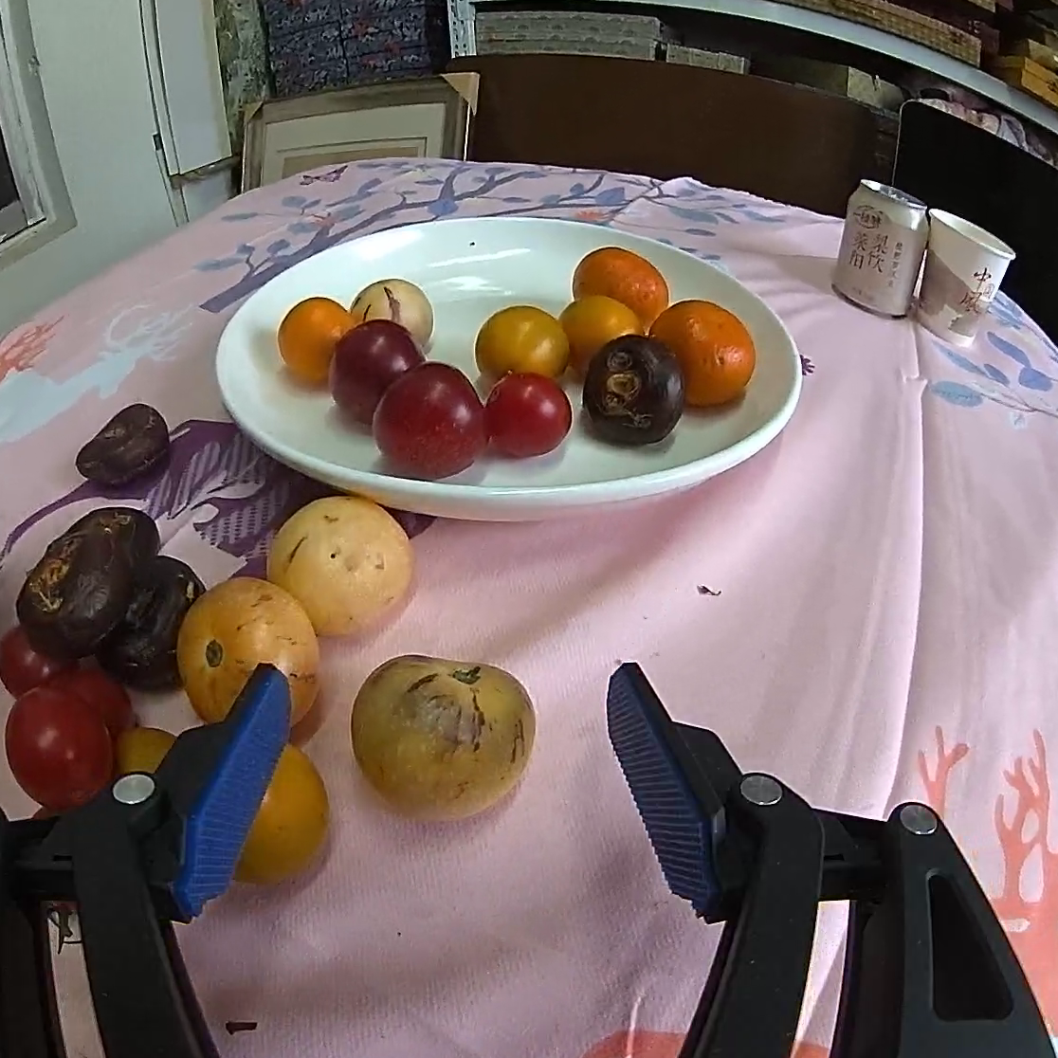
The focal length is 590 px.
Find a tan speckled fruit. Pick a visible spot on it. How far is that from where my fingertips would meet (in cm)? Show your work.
Where the fingertips would meet: pixel (456, 686), depth ~ 12.9 cm
Tan speckled fruit: pixel (444, 738), depth ~ 11.2 cm
Ahead = object depth - fingertip depth = 11.2 - 12.9 = -1.7 cm
Right of the fingertips ~ -0.3 cm
Down from the fingertips ~ 0.6 cm
Distance = sqrt(ahead**2 + right**2 + down**2) = sqrt((-1.7)**2 + (-0.3)**2 + 0.6**2) = 1.8 cm
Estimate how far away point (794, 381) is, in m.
0.192
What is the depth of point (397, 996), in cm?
9.7
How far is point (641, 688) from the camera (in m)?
0.104
